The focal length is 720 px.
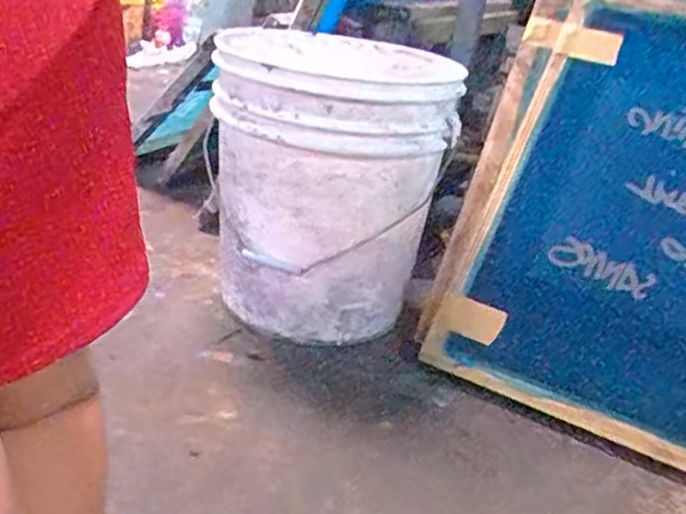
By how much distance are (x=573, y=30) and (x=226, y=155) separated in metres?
0.470

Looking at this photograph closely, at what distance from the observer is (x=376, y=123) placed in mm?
777

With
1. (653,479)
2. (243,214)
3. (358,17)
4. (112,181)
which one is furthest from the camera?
(358,17)

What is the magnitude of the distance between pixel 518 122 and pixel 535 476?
449 mm

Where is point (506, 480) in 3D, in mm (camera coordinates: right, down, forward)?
(176, 240, 773)

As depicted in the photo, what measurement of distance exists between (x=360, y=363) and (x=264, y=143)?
0.305 meters

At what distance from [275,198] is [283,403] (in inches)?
9.37

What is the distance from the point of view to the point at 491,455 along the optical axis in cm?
80.5

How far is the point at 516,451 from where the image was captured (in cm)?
81.1

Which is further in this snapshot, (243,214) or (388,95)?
(243,214)

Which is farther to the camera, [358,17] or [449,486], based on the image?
[358,17]

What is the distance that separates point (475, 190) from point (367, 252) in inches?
6.98

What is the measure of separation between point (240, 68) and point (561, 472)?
56.6cm

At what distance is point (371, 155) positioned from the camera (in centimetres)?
80.7

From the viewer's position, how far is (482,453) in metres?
0.807

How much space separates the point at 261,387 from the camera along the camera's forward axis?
84.5cm

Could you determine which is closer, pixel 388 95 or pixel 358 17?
pixel 388 95

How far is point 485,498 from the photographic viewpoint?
0.757m

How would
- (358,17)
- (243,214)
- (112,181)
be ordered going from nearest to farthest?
(112,181)
(243,214)
(358,17)

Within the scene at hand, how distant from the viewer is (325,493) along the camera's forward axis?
28.59 inches

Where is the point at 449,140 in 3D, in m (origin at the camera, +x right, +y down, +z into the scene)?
(0.124, -0.136, 0.834)

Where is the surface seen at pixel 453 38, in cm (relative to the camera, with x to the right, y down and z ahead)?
(17.8, -35.1, 115.5)

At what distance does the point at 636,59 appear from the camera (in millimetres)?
896
